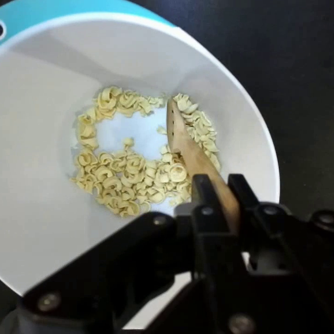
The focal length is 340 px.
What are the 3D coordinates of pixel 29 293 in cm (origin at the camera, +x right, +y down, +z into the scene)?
(-3.6, 3.3, 8.7)

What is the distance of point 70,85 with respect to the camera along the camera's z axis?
1.234 feet

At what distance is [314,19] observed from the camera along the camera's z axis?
0.388 metres

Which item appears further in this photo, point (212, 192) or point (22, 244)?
point (22, 244)

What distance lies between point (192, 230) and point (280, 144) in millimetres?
349

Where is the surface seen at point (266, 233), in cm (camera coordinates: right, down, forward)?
(3.4, 2.2, 11.6)

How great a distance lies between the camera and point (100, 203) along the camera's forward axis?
45.1 centimetres

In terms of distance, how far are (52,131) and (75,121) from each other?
0.030 meters

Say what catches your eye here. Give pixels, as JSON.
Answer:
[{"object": "spoon", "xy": [194, 155]}]

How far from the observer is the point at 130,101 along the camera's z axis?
0.407 m

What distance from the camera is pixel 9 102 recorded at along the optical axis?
338mm

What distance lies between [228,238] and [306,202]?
396 millimetres

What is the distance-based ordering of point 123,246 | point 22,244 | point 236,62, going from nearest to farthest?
point 123,246, point 22,244, point 236,62

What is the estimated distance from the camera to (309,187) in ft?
1.491

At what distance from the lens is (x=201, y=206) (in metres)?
0.133

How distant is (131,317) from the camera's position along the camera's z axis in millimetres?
107

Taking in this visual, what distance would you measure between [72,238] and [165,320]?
34.5cm

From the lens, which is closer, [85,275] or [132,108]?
[85,275]
